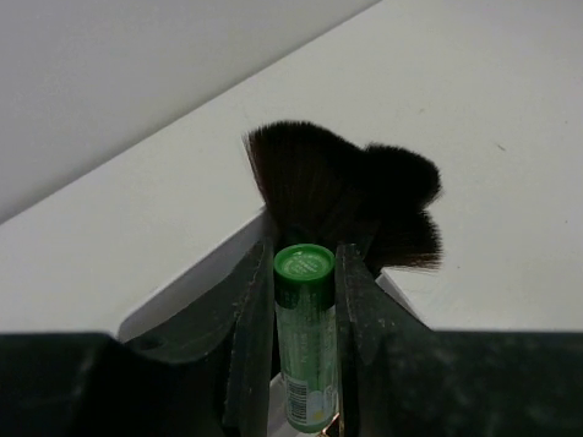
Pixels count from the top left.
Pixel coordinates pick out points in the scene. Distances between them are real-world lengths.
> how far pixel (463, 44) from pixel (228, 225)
approx. 302 millimetres
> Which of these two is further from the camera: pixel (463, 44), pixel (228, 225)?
pixel (463, 44)
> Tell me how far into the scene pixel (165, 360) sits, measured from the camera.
approx. 60 millimetres
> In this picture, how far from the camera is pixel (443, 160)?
approx. 378 millimetres
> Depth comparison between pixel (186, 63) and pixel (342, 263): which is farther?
pixel (186, 63)
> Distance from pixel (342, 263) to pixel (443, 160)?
approx. 283 millimetres
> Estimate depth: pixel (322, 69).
approx. 448 millimetres
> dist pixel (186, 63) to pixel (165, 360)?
approx. 369 millimetres
